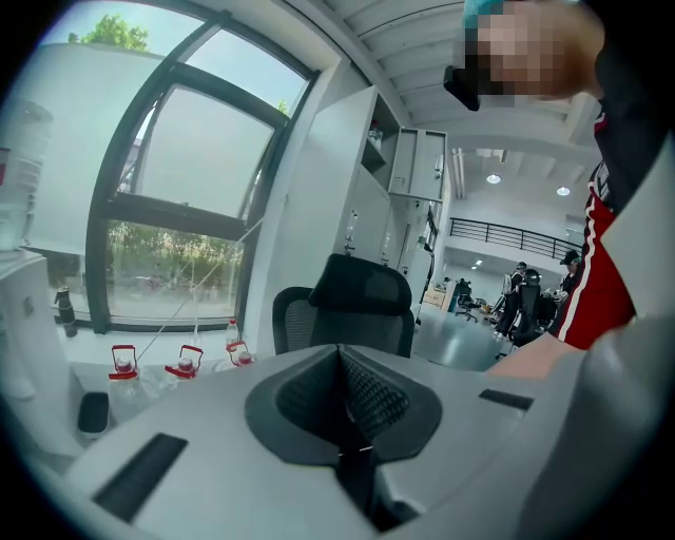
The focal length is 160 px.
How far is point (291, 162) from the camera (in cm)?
82.9
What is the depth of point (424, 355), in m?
1.66
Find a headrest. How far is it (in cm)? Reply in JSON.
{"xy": [352, 286], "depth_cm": 48.7}
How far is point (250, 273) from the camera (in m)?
1.00
